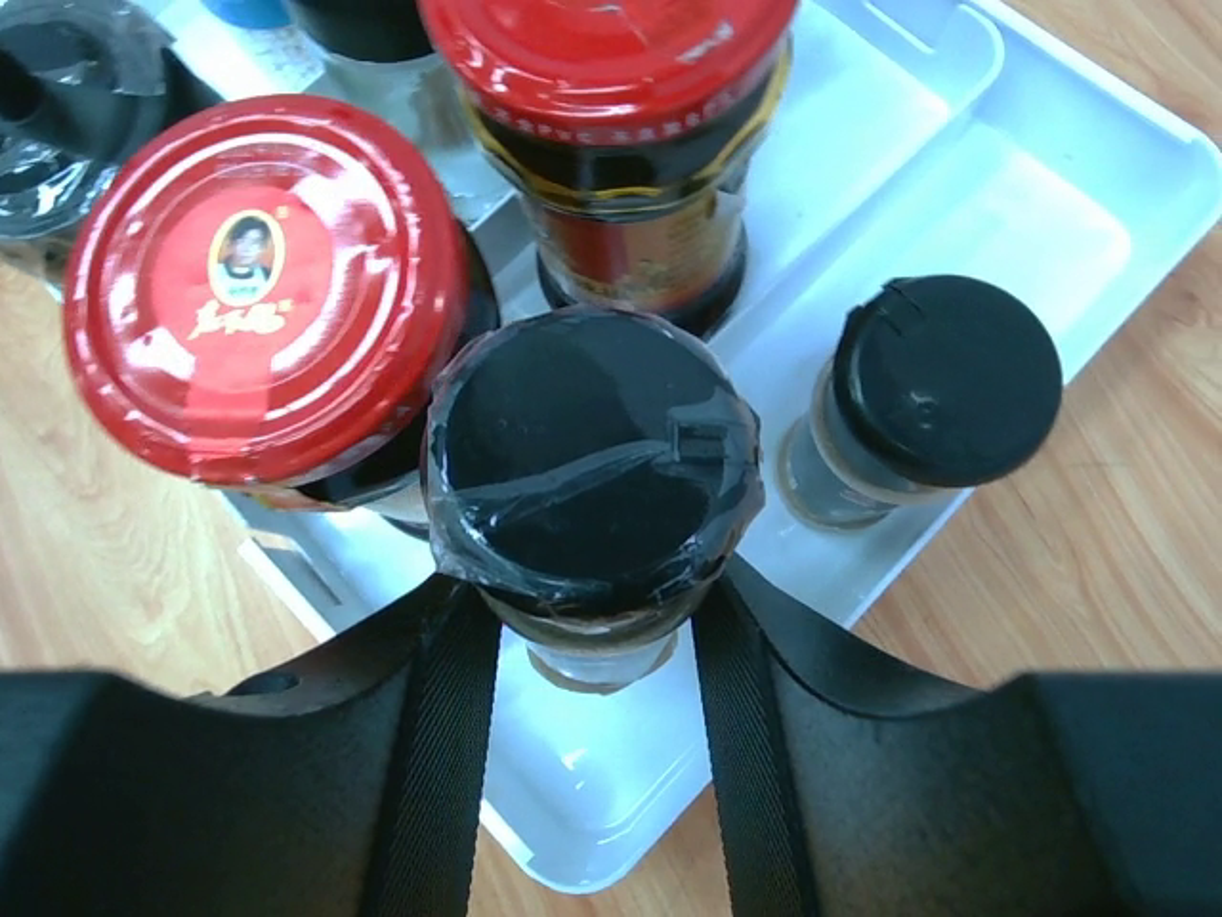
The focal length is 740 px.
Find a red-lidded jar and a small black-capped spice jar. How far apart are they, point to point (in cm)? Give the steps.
Red-lidded jar: pixel (277, 277), depth ~ 11.3 cm
Small black-capped spice jar: pixel (936, 400), depth ~ 13.4 cm
Offset in the image plane ~ 11.2 cm
Depth offset = 13.4 - 11.3 = 2.1 cm
Total distance = sqrt(offset in the image plane**2 + depth offset**2) = sqrt(11.2**2 + 2.1**2) = 11.4 cm
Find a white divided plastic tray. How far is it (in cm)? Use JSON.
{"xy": [944, 142], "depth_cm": 24.1}
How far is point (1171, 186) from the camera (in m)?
0.21
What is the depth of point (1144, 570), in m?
0.22
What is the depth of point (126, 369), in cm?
11.3
